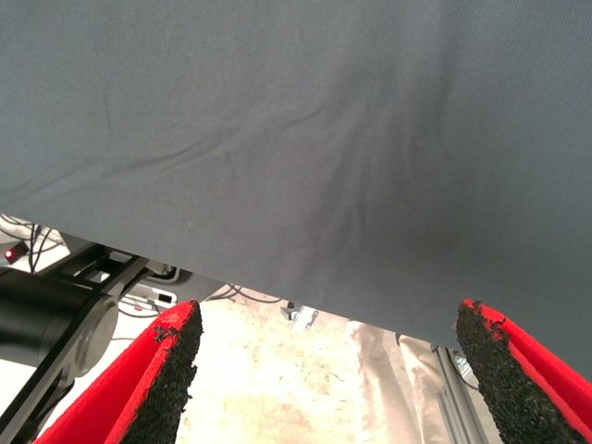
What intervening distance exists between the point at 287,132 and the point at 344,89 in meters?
0.040

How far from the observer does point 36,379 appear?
0.417m

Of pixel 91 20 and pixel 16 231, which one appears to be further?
pixel 16 231

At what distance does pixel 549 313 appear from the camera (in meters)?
0.259

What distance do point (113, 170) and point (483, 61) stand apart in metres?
0.225

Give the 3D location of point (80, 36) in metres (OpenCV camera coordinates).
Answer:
(-0.118, -0.103, 0.189)

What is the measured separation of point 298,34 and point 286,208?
10.1cm

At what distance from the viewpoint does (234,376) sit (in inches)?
67.85

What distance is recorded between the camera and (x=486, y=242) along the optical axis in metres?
0.235

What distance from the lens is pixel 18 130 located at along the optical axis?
216 millimetres

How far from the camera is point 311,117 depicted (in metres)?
0.204

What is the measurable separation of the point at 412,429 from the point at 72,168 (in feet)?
3.295

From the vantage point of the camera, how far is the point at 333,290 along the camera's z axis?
262mm

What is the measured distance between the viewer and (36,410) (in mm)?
427

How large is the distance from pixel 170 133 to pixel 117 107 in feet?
0.108

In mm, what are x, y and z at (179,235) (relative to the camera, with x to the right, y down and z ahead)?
(-82, 5, 247)

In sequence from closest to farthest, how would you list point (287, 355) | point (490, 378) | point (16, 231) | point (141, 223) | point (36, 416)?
point (490, 378) < point (141, 223) < point (36, 416) < point (16, 231) < point (287, 355)

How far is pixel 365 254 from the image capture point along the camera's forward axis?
9.68 inches

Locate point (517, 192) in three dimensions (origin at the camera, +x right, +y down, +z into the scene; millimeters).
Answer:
(135, -22, 218)

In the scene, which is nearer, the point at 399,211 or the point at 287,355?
the point at 399,211

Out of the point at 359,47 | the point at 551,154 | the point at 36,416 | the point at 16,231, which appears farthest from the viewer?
the point at 16,231

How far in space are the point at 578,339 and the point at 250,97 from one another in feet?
0.970

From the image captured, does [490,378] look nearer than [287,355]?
Yes
